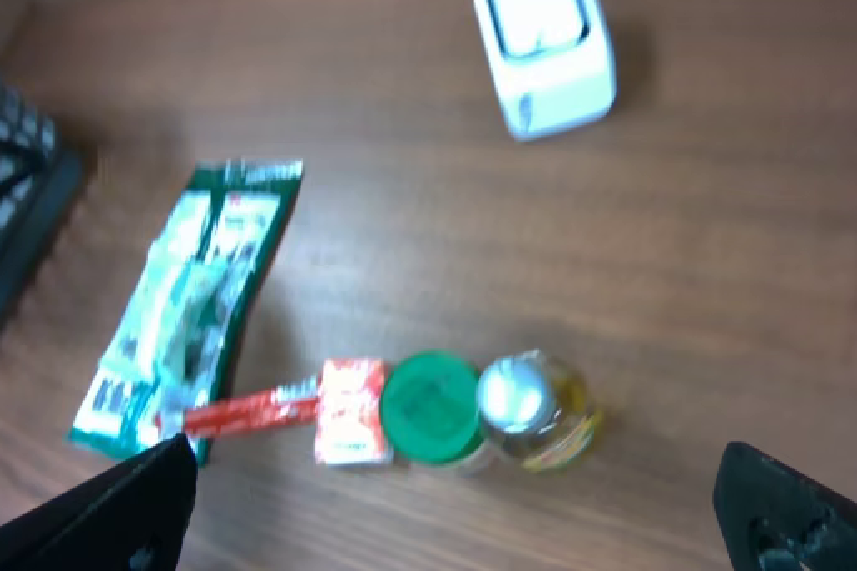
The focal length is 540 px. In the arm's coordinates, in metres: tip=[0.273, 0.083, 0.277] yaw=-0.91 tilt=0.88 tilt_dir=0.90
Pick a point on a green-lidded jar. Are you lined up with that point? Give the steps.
Green-lidded jar: at (430, 412)
Spot straight below the gripper: (575, 498)
Offset right in the image ~ -0.075 m
Offset up in the image ~ 0.046 m
Image right, in the arm's axes = (cos(yaw), sin(yaw)) = (cos(-0.91), sin(-0.91)) = (0.614, -0.790)
Image up, in the arm's axes = (-sin(yaw), cos(yaw)) = (0.790, 0.614)
Move = offset right * image right + offset up * image up = -0.075 * (0.614, -0.790) + 0.046 * (0.790, 0.614) = (-0.010, 0.087) m
New position = tip + move = (0.273, 0.083) + (-0.010, 0.087) = (0.263, 0.170) m
Length of the move = sqrt((-0.010)**2 + 0.087**2) = 0.088 m
Lined up (within 0.02 m)? 0.088 >= 0.02, so no
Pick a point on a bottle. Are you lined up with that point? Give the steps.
Bottle: at (539, 415)
Spot straight below the gripper: (575, 498)
Offset right in the image ~ -0.001 m
Offset up in the image ~ 0.029 m
Image right, in the arm's axes = (cos(yaw), sin(yaw)) = (cos(-0.91), sin(-0.91)) = (0.614, -0.790)
Image up, in the arm's axes = (-sin(yaw), cos(yaw)) = (0.790, 0.614)
Move = offset right * image right + offset up * image up = -0.001 * (0.614, -0.790) + 0.029 * (0.790, 0.614) = (0.022, 0.019) m
New position = tip + move = (0.273, 0.083) + (0.022, 0.019) = (0.295, 0.102) m
Length of the move = sqrt(0.022**2 + 0.019**2) = 0.029 m
Lined up (within 0.02 m)? 0.029 >= 0.02, so no
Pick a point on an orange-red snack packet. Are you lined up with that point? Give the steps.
Orange-red snack packet: at (351, 440)
Spot straight below the gripper: (575, 498)
Offset right in the image ~ -0.152 m
Offset up in the image ~ 0.037 m
Image right, in the arm's axes = (cos(yaw), sin(yaw)) = (cos(-0.91), sin(-0.91)) = (0.614, -0.790)
Image up, in the arm's axes = (-sin(yaw), cos(yaw)) = (0.790, 0.614)
Move = offset right * image right + offset up * image up = -0.152 * (0.614, -0.790) + 0.037 * (0.790, 0.614) = (-0.064, 0.143) m
New position = tip + move = (0.273, 0.083) + (-0.064, 0.143) = (0.209, 0.226) m
Length of the move = sqrt((-0.064)**2 + 0.143**2) = 0.157 m
Lined up (within 0.02 m)? 0.157 >= 0.02, so no
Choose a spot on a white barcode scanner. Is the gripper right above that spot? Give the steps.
White barcode scanner: at (548, 45)
Spot straight below the gripper: (575, 498)
Offset right in the image ~ 0.009 m (measured in the arm's xy plane; from this camera angle, the point appears left of the landing spot)
Offset up in the image ~ 0.326 m
Image right, in the arm's axes = (cos(yaw), sin(yaw)) = (cos(-0.91), sin(-0.91)) = (0.614, -0.790)
Image up, in the arm's axes = (-sin(yaw), cos(yaw)) = (0.790, 0.614)
Move = offset right * image right + offset up * image up = 0.009 * (0.614, -0.790) + 0.326 * (0.790, 0.614) = (0.263, 0.193) m
New position = tip + move = (0.273, 0.083) + (0.263, 0.193) = (0.536, 0.276) m
Length of the move = sqrt(0.263**2 + 0.193**2) = 0.326 m
Lined up (within 0.02 m)? 0.326 >= 0.02, so no
